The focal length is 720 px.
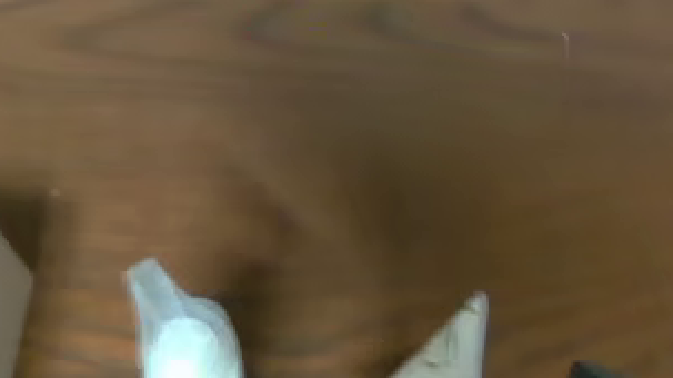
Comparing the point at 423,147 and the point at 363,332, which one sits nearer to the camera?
the point at 363,332

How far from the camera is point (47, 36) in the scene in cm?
51.5

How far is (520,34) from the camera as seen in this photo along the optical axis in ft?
1.85

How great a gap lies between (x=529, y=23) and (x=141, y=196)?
1.047 feet

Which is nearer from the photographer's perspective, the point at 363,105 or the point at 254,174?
the point at 254,174

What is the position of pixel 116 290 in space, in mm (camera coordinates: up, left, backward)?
(-64, 139, -442)

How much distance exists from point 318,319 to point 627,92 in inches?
11.02

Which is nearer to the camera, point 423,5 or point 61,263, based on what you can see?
point 61,263

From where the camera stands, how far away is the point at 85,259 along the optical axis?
17.60 inches

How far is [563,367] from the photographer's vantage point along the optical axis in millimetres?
461

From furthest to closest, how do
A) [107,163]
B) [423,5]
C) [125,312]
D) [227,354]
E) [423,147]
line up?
[423,5] > [423,147] > [107,163] > [125,312] > [227,354]

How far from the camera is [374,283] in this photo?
46.8cm

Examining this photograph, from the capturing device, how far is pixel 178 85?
511mm

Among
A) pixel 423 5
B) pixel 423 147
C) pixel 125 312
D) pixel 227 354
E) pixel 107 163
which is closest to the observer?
pixel 227 354

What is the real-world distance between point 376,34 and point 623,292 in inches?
9.39

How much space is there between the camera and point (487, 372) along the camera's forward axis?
17.86 inches

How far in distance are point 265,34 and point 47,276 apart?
239 mm

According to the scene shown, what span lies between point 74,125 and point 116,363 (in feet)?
0.56

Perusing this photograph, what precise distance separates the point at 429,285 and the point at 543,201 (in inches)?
3.92

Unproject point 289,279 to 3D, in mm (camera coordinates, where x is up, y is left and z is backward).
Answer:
(-57, 31, -461)

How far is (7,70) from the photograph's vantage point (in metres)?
0.50

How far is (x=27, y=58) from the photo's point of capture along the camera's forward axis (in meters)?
0.51

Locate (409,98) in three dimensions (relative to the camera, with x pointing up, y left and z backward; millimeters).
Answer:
(64, -50, -530)
